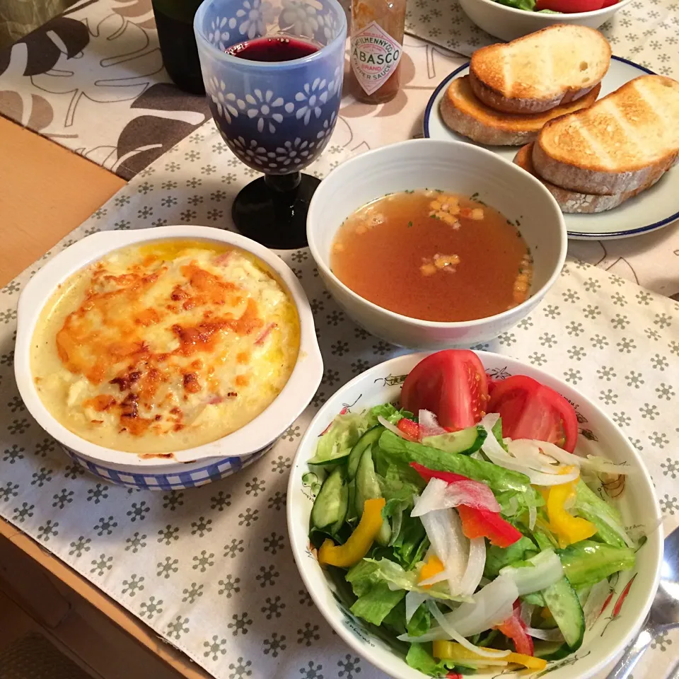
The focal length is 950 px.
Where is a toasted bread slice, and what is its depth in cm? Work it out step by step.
Position in the image: (496, 121)
Endpoints: (440, 115), (590, 105)
Size in pixels = √((590 - 440)² + (115 - 105)²) = 150 px
True size ≈ 10.5 cm
Depth = focal length · true size / size in pixels = 950 · 10.5 / 150 = 66.5 cm
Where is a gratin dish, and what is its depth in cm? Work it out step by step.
Position in the image: (190, 457)
Endpoints: (18, 306), (290, 423)
Size in pixels = √((290 - 18)² + (423 - 306)²) = 296 px
True size ≈ 14.5 cm
Depth = focal length · true size / size in pixels = 950 · 14.5 / 296 = 46.5 cm
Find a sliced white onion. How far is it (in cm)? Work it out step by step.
Position in the image: (477, 611)
Endpoints: (404, 641), (517, 590)
Size in pixels = √((517 - 404)² + (641 - 590)²) = 124 px
True size ≈ 5.4 cm
Depth = focal length · true size / size in pixels = 950 · 5.4 / 124 = 41.4 cm
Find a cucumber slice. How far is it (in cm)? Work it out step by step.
Position in the image: (369, 492)
Endpoints: (361, 455), (383, 546)
Size in pixels = √((383 - 361)² + (546 - 455)²) = 94 px
True size ≈ 4.3 cm
Depth = focal length · true size / size in pixels = 950 · 4.3 / 94 = 43.5 cm
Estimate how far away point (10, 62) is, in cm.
73.5
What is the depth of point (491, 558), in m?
0.42
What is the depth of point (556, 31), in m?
0.71
